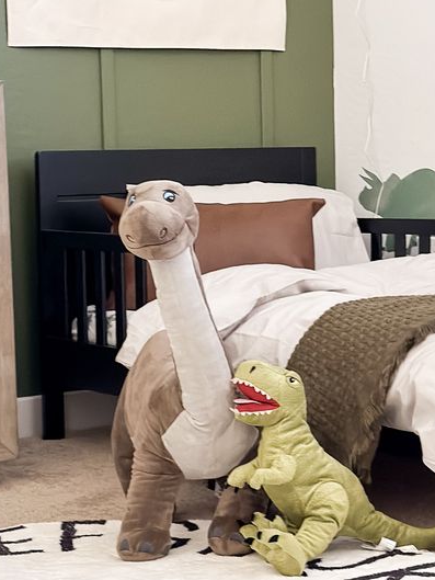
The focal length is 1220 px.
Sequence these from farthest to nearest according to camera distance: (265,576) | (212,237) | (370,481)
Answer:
(212,237), (370,481), (265,576)

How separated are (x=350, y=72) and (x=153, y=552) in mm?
2039

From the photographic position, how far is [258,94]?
3.66 meters

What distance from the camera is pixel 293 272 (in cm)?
262

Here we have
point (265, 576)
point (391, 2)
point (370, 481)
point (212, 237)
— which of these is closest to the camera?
point (265, 576)

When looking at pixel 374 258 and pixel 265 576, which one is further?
pixel 374 258

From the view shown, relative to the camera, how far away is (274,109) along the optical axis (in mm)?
3687

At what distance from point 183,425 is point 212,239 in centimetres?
91

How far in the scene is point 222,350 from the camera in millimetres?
2171

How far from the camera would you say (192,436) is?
2.15 metres

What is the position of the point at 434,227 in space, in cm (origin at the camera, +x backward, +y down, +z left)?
(-323, -17, -57)

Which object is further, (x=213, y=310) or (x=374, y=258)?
(x=374, y=258)

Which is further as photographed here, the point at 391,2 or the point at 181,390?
the point at 391,2

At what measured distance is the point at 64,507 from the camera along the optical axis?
2.55 meters

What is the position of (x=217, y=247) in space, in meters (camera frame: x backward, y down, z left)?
(-2.98, -0.10, 0.00)

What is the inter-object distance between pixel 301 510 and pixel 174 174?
1.48 meters

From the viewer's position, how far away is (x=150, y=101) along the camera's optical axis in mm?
3441

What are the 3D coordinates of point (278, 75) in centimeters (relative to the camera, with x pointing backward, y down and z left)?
(-369, -65, -19)

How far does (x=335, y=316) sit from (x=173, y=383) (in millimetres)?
371

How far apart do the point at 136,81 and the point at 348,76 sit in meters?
0.72

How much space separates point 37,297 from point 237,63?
94cm

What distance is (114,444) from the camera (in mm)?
2413

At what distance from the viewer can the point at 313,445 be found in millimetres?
2123
